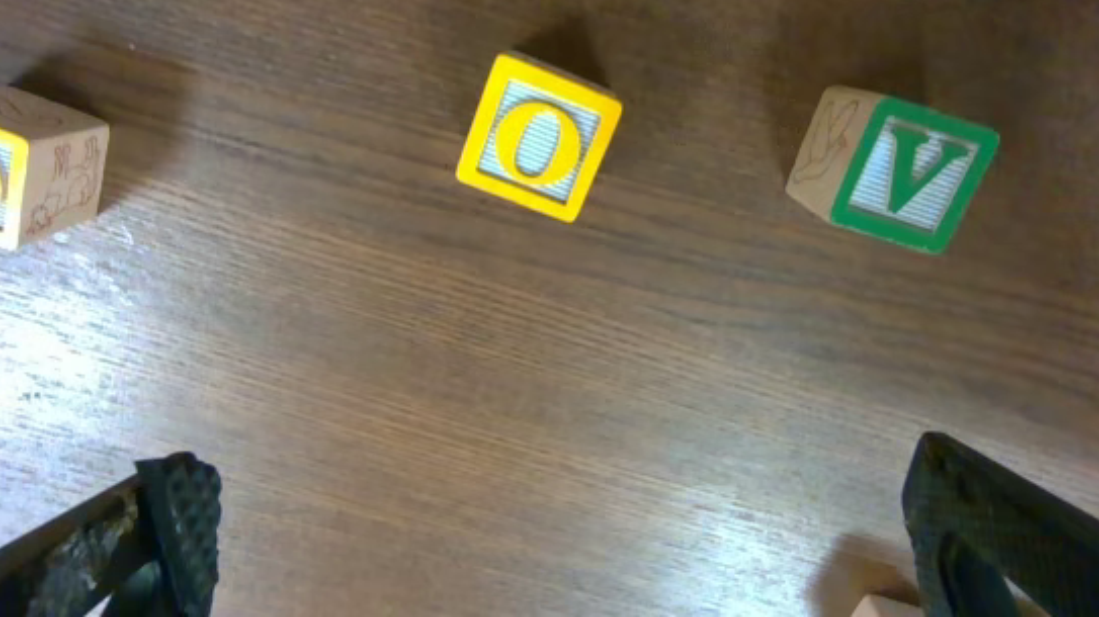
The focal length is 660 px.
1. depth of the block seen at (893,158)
The block seen at (893,158) sits about 147 millimeters away.
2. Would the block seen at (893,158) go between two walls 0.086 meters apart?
Yep
